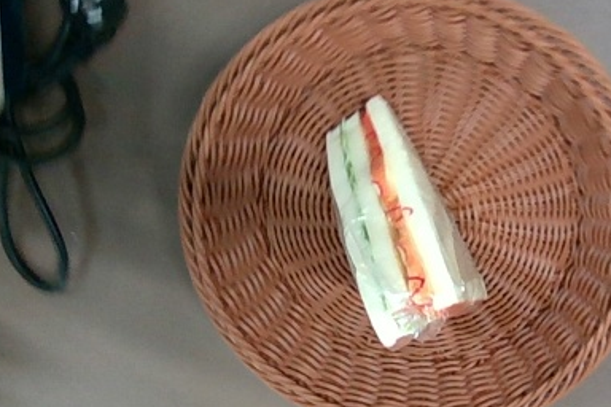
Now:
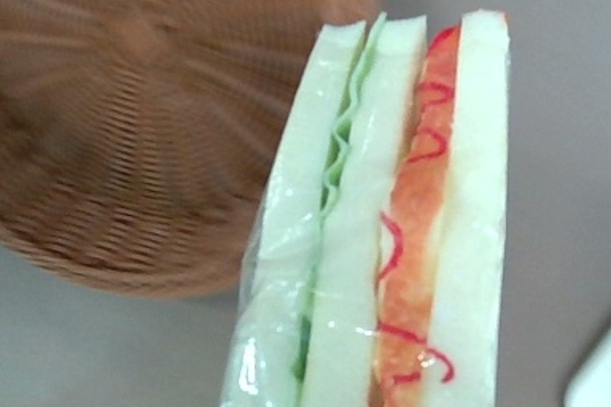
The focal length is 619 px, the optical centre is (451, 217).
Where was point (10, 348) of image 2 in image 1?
out of view
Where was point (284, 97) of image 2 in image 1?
[544, 253]
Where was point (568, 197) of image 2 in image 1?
out of view
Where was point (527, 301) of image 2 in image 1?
out of view
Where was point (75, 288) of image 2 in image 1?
out of view
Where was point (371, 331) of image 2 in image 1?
out of view
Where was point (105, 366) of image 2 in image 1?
out of view
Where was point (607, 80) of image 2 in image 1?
out of view
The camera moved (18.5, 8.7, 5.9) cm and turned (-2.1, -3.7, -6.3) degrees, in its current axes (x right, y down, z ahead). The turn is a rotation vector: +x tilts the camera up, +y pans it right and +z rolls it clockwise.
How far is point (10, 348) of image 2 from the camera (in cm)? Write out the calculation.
In image 1: out of view, so can't triangulate
Depth ≈ 46.0 cm
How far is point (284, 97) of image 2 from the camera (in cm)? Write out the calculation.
In image 1: (544, 253)
Lens distortion: small
Corrected for the turn = (544, 253) rotated by (2.1, 3.7, 6.3) degrees = (582, 243)
Disparity in x = 582 − 284 = 298 px
Pixels from centre = 582 − 451 = 131 px
Depth = (focal length × move right − pixels from centre × move ahead) / disparity = (619 × 18.5 − 131 × 5.9) / 298 = (11451.5 − 772.9) / 298 = 10678.6 / 298 = 35.8 cm
